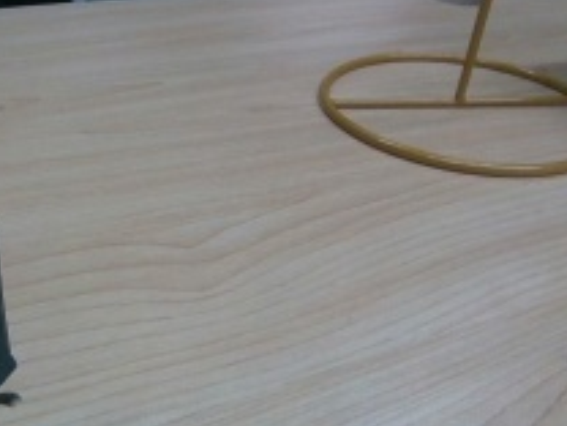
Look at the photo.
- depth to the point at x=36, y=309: 19 cm
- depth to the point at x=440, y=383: 18 cm
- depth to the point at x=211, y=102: 34 cm
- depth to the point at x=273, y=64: 40 cm
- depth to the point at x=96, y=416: 16 cm
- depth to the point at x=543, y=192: 28 cm
